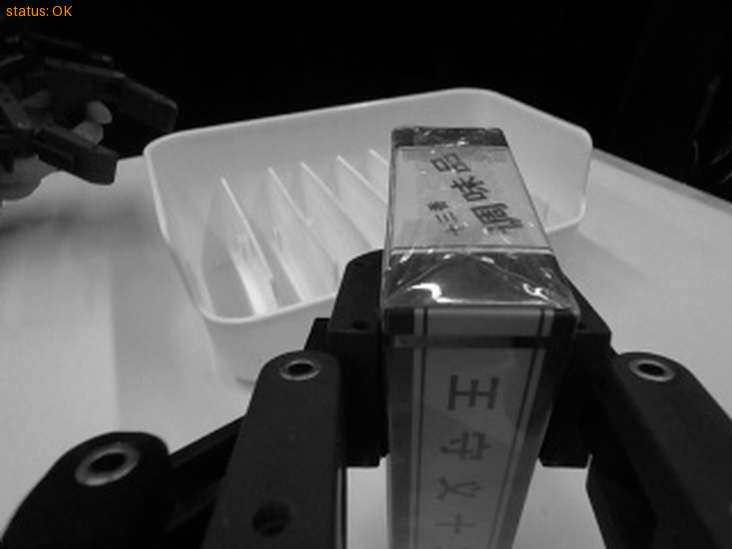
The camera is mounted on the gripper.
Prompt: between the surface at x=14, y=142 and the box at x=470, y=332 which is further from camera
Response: surface at x=14, y=142

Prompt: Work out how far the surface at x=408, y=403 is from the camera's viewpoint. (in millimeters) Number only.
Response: 76

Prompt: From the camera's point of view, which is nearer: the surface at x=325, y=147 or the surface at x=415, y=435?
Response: surface at x=415, y=435

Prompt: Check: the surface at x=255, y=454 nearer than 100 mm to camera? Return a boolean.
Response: True

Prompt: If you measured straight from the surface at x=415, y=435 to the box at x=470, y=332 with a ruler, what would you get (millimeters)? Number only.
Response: 23

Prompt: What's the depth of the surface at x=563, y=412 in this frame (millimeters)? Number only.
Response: 81

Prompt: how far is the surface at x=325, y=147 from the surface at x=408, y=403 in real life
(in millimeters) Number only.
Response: 282

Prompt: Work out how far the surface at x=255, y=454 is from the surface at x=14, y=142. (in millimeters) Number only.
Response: 312

